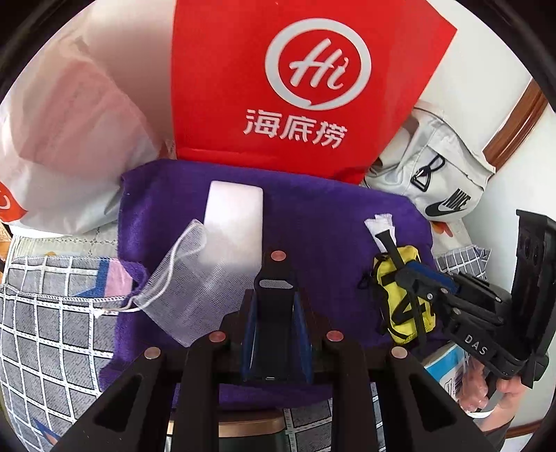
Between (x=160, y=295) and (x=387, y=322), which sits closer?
(x=160, y=295)

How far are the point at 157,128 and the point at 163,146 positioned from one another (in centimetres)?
2.3

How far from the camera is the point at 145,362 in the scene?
0.186 feet

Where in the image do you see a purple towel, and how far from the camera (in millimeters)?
(312, 222), 235 millimeters

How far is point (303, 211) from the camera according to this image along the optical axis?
236 millimetres

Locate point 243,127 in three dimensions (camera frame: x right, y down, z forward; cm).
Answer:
(-2.7, -10.1, 16.8)

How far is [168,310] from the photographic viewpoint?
132 millimetres

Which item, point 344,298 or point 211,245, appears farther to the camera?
point 344,298

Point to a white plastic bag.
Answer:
(62, 138)

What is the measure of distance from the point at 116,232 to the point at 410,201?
375 millimetres

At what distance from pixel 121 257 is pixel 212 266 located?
75 millimetres

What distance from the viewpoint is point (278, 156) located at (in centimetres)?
20.3

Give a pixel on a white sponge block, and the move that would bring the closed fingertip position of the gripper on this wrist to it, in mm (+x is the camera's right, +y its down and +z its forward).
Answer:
(233, 222), offset (-34, -50, 44)

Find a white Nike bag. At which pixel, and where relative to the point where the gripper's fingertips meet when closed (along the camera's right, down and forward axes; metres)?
(438,173), offset (0.239, -0.134, 0.103)

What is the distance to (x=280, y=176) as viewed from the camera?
215 mm

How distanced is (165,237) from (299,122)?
0.504 feet

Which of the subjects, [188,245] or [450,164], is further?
[450,164]

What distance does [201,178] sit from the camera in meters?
0.19

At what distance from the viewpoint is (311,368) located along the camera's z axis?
2.55 inches

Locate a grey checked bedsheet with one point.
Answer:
(45, 330)

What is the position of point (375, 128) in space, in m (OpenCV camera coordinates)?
(0.101, -0.115, 0.177)

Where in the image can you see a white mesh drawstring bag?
[181,282]

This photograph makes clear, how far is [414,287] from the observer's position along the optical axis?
15.5 centimetres
